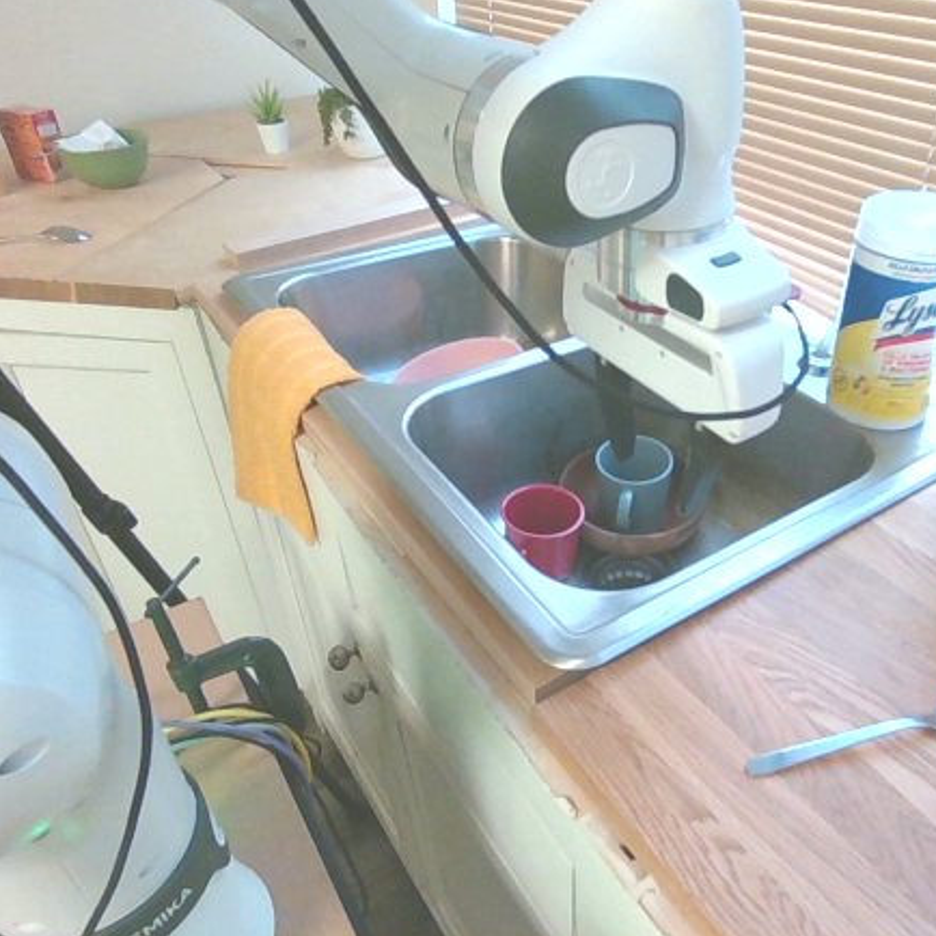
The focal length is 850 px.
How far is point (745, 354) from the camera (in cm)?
50.2
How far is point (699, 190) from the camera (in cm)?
49.0
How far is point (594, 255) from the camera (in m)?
0.594
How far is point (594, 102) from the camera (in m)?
0.406
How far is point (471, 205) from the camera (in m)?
0.471
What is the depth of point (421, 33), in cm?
46.4
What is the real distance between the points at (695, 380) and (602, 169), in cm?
16.7
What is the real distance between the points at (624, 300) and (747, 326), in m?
0.091
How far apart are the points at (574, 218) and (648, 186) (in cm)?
4.5
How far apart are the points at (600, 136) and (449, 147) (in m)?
0.089
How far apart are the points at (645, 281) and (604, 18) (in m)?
0.145
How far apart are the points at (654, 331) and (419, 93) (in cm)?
20.5
